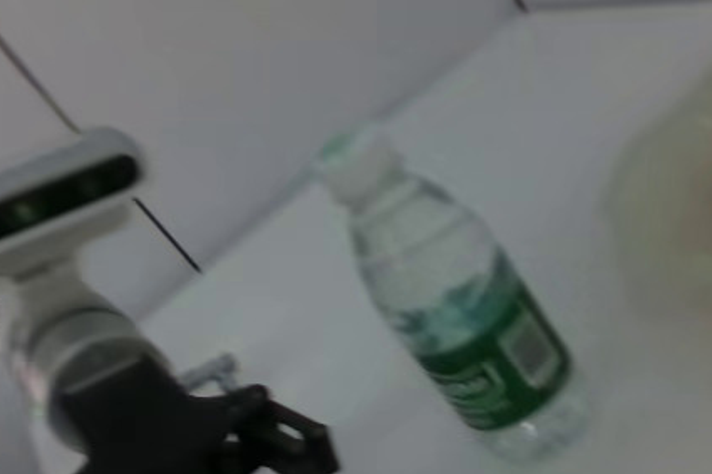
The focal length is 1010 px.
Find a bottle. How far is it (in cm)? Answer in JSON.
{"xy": [459, 327], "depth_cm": 43.4}
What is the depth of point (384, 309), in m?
0.44
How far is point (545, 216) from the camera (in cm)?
65.5
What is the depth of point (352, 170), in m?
0.40
